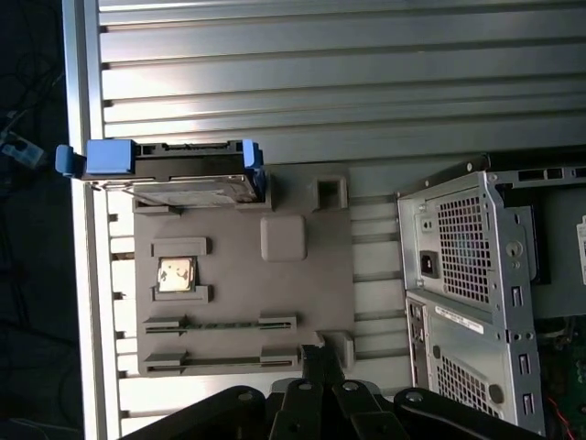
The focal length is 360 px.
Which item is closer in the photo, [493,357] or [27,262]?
[493,357]

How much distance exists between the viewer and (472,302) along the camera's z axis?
26.3cm

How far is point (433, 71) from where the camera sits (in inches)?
15.03

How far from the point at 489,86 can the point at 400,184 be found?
14.4cm

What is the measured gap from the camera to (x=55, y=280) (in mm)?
1132

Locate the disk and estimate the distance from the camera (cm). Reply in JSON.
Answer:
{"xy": [169, 174], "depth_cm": 21.7}

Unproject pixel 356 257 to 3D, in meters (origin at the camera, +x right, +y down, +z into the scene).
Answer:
(0.065, 0.033, 0.373)

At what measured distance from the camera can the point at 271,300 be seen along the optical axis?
0.363 meters

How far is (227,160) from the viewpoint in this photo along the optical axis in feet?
0.711

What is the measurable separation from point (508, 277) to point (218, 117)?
0.978 feet

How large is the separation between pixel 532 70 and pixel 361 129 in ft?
0.649

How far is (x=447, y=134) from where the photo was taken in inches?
14.96

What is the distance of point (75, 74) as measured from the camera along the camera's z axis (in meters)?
0.369

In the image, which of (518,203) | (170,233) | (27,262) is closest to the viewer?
(518,203)

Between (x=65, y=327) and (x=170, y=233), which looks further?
(x=65, y=327)

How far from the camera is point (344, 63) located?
0.379 metres

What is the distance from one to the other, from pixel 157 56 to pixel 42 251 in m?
1.031

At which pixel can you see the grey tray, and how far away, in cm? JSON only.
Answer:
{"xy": [238, 293], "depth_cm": 36.2}

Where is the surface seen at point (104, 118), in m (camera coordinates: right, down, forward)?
(-0.195, -0.110, 0.372)
